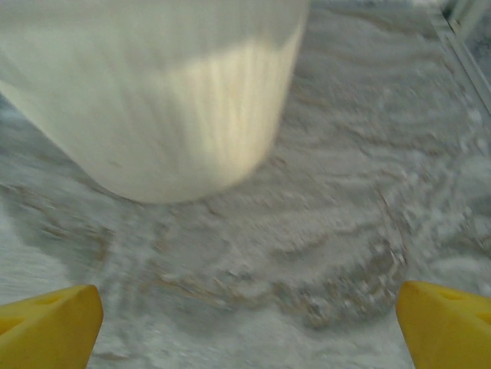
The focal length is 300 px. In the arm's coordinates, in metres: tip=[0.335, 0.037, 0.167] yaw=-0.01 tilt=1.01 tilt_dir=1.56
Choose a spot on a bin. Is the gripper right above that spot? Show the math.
Bin: pixel (176, 92)
Spot straight below the gripper: (250, 342)
Gap right in the image ≈ -0.036 m
Gap up in the image ≈ 0.103 m
Image right, in the arm's axes = (cos(yaw), sin(yaw)) = (cos(-0.01), sin(-0.01)) = (1.000, -0.010)
Image up, in the arm's axes = (-sin(yaw), cos(yaw)) = (0.010, 1.000)
Move = gap right × image right + gap up × image up = -0.036 × (1.000, -0.010) + 0.103 × (0.010, 1.000) = (-0.035, 0.103) m
Goal = tip + move = (0.335, 0.037) + (-0.035, 0.103) = (0.300, 0.140) m
Distance to move = √((-0.035)² + 0.103²) = 0.109 m
Lined up (within 0.02 m)? 0.109 ≥ 0.02, so no
